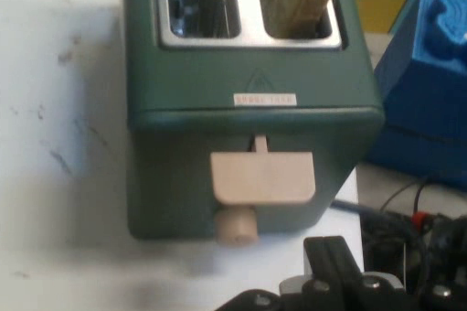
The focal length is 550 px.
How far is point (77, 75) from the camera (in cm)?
43.6
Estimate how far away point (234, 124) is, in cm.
25.9
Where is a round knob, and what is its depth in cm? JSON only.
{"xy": [236, 225], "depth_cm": 33.4}
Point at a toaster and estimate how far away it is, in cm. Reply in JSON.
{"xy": [192, 95], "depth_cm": 25.7}
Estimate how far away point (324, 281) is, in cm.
13.9
